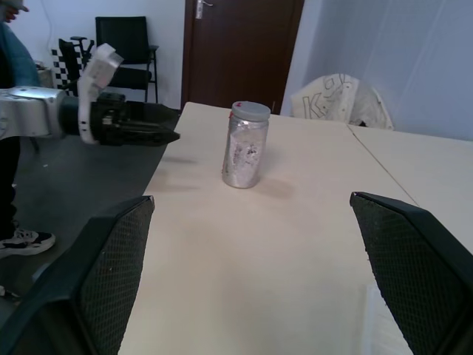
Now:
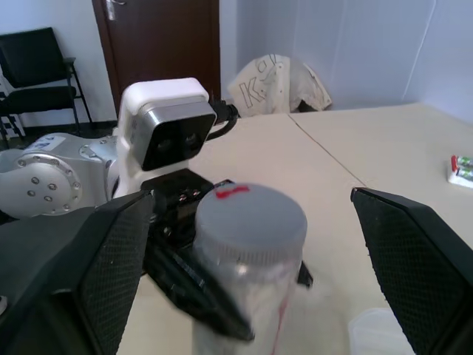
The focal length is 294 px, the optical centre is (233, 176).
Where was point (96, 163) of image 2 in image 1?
moved
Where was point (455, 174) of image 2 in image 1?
out of view
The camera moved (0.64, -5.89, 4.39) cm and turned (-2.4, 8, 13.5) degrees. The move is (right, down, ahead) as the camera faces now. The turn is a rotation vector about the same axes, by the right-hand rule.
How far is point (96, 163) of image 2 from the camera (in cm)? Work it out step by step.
In image 1: it moved, so can't triangulate
Depth by eye ≈ 22.4 cm
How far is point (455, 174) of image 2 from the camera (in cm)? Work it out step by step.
In image 1: out of view, so can't triangulate
Depth by eye ≈ 44.5 cm
